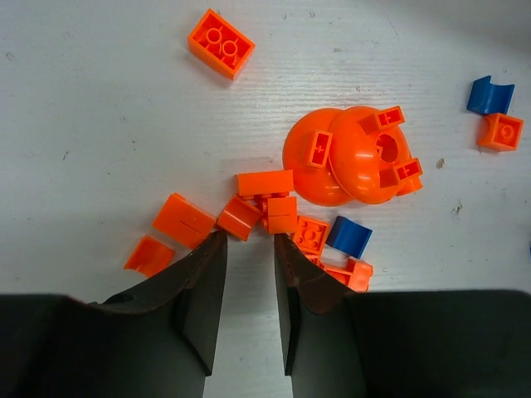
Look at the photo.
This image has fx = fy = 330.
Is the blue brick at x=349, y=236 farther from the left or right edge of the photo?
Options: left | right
left

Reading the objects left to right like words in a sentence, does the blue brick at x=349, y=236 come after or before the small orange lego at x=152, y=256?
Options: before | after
after

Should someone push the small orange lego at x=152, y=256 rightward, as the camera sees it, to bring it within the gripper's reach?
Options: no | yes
yes

